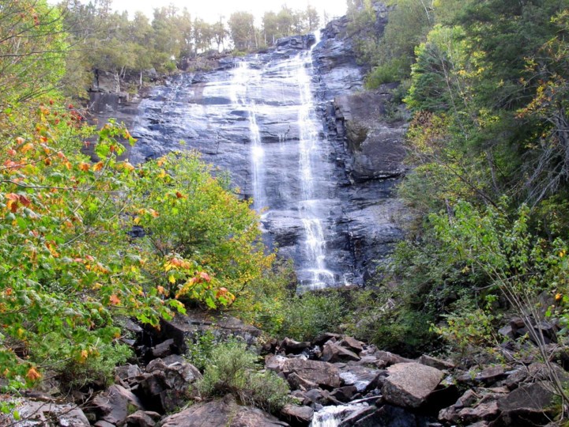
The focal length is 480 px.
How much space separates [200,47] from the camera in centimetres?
6021

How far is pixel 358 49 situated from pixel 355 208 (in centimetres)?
2036

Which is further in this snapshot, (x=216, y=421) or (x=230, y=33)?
(x=230, y=33)

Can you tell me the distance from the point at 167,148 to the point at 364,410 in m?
26.0

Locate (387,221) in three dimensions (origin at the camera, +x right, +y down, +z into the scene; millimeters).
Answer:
(5584, 450, 26394)

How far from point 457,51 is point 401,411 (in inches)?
750

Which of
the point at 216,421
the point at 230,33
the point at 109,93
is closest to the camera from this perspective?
the point at 216,421

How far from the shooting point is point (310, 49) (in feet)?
161

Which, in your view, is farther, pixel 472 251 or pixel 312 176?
pixel 312 176

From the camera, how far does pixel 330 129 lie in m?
33.4

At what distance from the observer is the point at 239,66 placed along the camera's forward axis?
45.3 meters

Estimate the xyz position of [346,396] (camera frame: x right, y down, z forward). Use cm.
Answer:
(127, 376, 994)

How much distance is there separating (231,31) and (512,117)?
55196 mm

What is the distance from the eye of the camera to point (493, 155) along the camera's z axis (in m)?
17.5

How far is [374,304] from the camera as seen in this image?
58.9 ft

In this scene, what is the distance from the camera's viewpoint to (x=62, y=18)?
7620 millimetres

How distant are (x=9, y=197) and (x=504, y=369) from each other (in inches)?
342

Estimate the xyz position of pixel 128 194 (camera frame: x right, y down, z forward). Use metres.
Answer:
(-1.67, -0.21, 5.07)

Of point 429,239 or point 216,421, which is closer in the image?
point 216,421

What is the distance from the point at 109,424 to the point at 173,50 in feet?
155

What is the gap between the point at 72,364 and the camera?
9281 mm

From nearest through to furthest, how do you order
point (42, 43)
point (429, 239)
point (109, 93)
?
1. point (42, 43)
2. point (429, 239)
3. point (109, 93)

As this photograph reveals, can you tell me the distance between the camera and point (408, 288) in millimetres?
15434
